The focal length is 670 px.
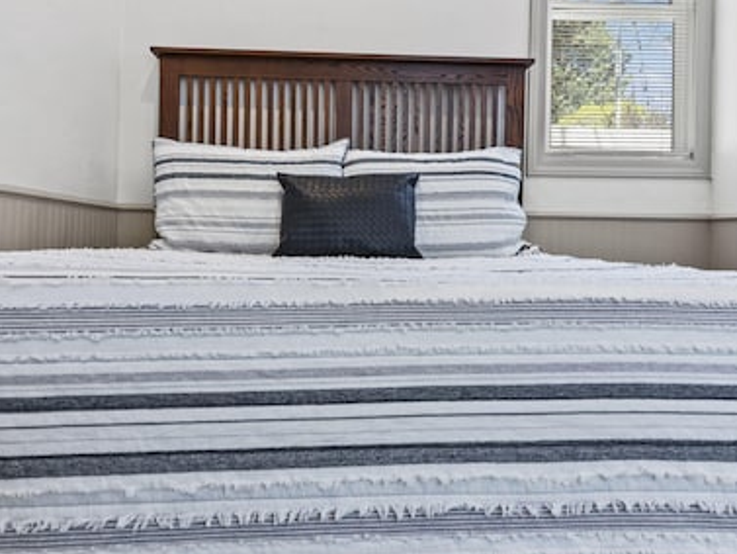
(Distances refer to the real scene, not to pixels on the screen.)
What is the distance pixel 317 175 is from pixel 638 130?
1391 mm

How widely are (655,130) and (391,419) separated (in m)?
2.34

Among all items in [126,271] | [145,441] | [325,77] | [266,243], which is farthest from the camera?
[325,77]

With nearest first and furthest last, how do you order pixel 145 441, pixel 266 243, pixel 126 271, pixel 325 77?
pixel 145 441 < pixel 126 271 < pixel 266 243 < pixel 325 77

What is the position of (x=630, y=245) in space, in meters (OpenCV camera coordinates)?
(1.03, -0.13, 2.64)

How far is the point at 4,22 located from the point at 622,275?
1.59 m

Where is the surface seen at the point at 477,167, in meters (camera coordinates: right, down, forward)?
(0.36, -0.36, 2.17)

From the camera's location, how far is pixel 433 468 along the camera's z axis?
0.77 meters

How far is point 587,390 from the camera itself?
790 mm

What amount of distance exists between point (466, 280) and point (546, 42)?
79.2 inches

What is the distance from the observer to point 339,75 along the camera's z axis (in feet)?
7.89

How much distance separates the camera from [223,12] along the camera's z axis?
8.10ft

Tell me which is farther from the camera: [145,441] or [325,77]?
[325,77]

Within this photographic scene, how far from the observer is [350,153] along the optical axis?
2.23 metres

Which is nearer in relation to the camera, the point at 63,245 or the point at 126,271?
the point at 126,271

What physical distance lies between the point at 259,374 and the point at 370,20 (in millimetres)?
2055

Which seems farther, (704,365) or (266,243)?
(266,243)

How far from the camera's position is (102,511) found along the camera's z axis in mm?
736

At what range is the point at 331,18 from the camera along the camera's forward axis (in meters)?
2.49

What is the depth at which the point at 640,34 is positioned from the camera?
104 inches

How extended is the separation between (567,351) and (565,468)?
133mm

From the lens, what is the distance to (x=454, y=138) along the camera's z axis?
245cm

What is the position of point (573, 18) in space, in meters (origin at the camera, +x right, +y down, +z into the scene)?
(0.82, -1.03, 2.62)
